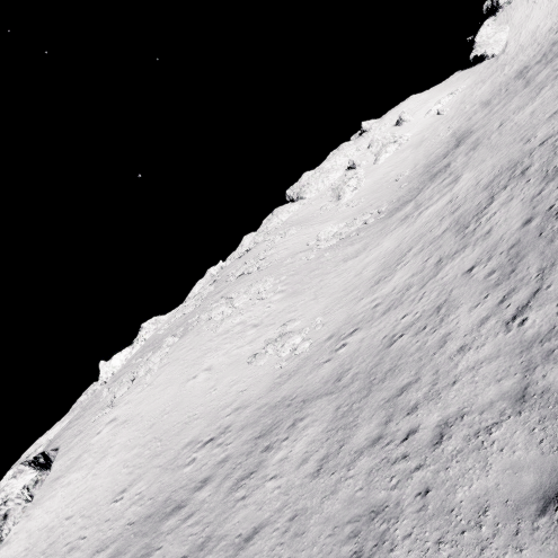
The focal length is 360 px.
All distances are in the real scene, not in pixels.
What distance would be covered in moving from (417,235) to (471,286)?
11.6 meters

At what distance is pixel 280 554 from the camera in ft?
31.4

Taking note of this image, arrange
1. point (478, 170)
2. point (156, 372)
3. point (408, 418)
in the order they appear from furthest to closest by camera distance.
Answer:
point (156, 372) > point (478, 170) > point (408, 418)

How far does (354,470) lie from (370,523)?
1939 millimetres

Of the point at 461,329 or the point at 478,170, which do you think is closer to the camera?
the point at 461,329

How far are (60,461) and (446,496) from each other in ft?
99.1

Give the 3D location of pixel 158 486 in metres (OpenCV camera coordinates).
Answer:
(-5.51, 9.52, 17.90)

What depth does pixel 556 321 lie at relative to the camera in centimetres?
917

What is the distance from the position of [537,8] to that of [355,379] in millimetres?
95750

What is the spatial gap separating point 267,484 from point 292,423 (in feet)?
9.18

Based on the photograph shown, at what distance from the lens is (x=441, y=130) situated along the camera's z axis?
200 feet

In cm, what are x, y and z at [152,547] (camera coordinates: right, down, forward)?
(-445, 954, 1402)

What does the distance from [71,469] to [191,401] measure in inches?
401

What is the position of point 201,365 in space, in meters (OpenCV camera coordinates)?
(-5.70, 6.36, 27.93)

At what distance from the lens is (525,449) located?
279 inches

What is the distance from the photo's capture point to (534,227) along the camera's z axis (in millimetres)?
13910

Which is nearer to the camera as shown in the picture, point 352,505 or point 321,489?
point 352,505

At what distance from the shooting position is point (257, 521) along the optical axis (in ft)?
37.2

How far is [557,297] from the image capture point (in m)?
9.86

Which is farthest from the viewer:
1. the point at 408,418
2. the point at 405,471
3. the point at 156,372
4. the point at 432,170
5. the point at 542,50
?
the point at 542,50

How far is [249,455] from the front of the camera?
15.1m

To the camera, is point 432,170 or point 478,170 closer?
point 478,170

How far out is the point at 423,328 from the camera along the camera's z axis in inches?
554
